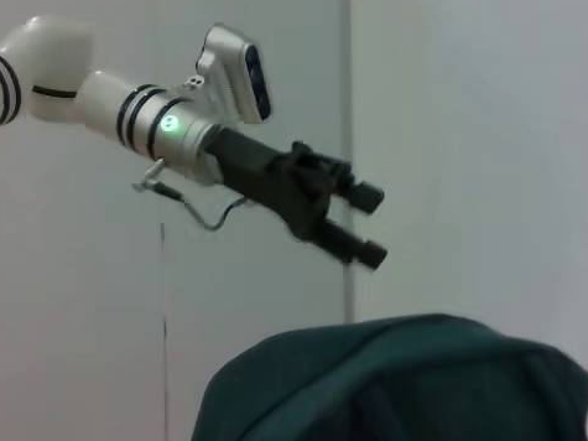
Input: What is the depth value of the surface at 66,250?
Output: 1.45 m from the camera.
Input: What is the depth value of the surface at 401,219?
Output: 1.18 m from the camera.
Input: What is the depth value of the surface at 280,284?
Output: 1.50 m from the camera.
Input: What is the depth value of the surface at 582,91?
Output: 0.74 m from the camera.
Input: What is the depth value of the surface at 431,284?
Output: 1.09 m from the camera.
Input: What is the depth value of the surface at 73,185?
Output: 1.45 m from the camera.
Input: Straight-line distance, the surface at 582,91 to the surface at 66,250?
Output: Roughly 1.03 m.
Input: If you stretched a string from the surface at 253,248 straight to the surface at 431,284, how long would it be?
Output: About 0.49 m.
